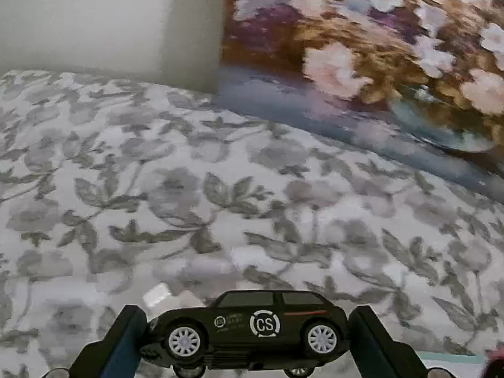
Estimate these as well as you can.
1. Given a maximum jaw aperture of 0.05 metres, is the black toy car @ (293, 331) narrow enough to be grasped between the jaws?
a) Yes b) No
a
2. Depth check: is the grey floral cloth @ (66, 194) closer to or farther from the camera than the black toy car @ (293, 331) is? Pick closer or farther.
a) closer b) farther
b
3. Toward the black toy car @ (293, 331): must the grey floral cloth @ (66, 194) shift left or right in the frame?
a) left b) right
b
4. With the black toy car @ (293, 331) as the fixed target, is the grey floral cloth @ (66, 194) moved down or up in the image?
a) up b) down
b
